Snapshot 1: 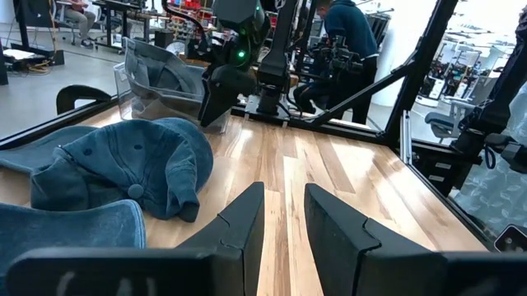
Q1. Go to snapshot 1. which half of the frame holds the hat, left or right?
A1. left

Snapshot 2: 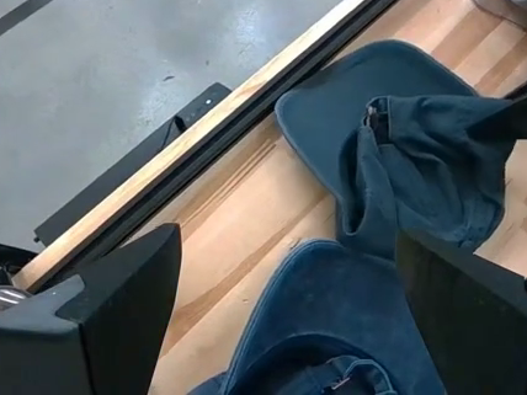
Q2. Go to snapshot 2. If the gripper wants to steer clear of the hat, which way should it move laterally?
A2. left

